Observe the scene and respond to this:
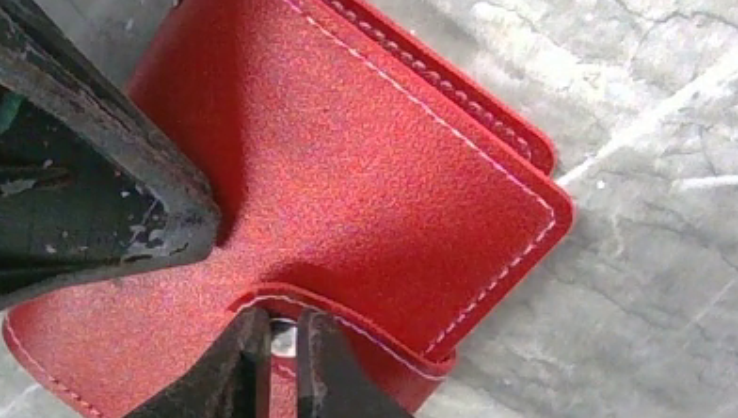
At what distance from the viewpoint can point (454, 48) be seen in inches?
5.77

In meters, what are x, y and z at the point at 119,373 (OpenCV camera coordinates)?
(-0.052, 0.034, 0.165)

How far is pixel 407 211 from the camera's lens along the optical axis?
142 millimetres

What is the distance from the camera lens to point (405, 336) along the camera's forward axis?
14.8 centimetres

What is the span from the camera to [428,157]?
138 mm

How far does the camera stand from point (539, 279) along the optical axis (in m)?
0.157

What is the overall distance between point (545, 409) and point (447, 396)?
0.020 m

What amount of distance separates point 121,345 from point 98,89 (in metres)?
0.063

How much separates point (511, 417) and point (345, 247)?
0.176 ft

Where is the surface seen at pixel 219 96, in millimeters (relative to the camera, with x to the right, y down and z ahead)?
(-27, -20, 144)

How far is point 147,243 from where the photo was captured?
0.138 meters

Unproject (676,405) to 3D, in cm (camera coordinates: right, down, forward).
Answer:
(5.8, 3.7, 15.8)

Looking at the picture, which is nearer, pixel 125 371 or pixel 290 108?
pixel 290 108

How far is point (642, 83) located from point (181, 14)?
0.264 feet

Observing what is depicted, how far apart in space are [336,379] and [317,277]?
0.044 meters

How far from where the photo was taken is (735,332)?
151mm

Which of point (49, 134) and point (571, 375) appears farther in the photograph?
point (571, 375)

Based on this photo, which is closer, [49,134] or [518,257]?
[49,134]

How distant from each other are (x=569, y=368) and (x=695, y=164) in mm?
46

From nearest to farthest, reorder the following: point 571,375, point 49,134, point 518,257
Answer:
1. point 49,134
2. point 518,257
3. point 571,375

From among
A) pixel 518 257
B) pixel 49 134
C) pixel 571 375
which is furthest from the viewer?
pixel 571 375

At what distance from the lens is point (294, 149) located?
0.143 meters

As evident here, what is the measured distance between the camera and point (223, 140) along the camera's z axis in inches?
5.75
